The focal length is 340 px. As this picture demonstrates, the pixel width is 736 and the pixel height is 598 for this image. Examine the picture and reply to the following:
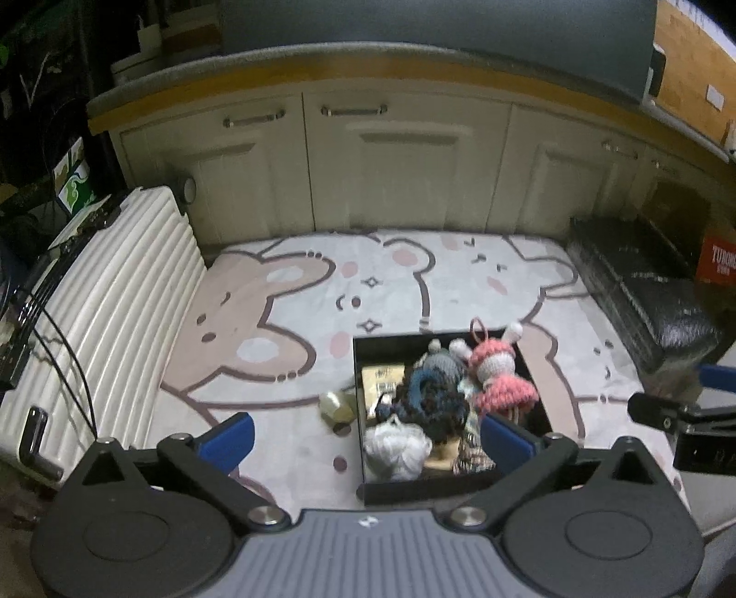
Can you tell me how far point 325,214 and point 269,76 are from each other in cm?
29.0

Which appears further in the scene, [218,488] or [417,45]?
[417,45]

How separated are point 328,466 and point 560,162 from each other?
0.66 meters

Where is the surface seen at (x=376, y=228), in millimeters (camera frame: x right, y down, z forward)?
(20, -210, 652)

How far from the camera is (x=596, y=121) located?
434 mm

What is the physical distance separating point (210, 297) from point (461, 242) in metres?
0.48

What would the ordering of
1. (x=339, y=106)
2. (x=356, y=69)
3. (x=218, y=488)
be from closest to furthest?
(x=218, y=488), (x=356, y=69), (x=339, y=106)

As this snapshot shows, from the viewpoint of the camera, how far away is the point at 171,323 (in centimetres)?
48.7

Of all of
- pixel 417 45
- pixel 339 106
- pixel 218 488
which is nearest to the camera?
pixel 218 488

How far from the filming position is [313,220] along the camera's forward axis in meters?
0.63

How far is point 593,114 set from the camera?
417 mm

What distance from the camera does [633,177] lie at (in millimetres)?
523

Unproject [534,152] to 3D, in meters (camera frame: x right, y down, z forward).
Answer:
(0.311, -0.339, 0.515)

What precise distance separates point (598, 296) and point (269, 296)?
59.5cm

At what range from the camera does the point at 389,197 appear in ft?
1.97

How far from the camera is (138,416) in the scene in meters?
0.38

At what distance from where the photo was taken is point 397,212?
24.61 inches

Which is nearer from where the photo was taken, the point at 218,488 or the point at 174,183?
the point at 218,488

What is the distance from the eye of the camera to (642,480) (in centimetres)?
6.3

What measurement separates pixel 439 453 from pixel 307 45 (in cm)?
55.0

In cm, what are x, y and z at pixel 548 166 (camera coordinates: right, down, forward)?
(35.0, -32.6, 53.3)

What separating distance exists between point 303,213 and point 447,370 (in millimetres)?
418

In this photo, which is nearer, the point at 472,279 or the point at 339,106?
the point at 339,106
